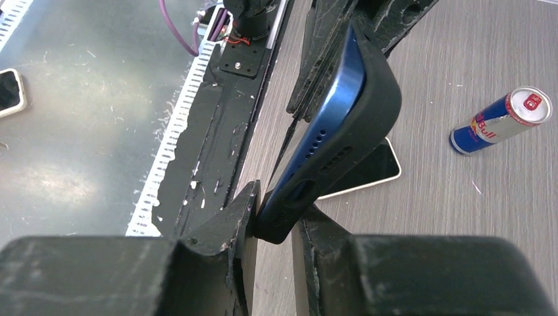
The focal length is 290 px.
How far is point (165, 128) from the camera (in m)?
0.469
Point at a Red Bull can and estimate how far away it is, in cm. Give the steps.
Position in the image: (503, 120)
Endpoints: (492, 103), (507, 138)
Span in the image = √((507 − 492)² + (138 − 103)²) = 38 px
Physical span ≈ 5.2 cm
Depth = focal length × physical span / span in the image = 290 × 5.2 / 38 = 39.7 cm
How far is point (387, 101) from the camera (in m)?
0.073
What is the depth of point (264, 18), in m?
0.472
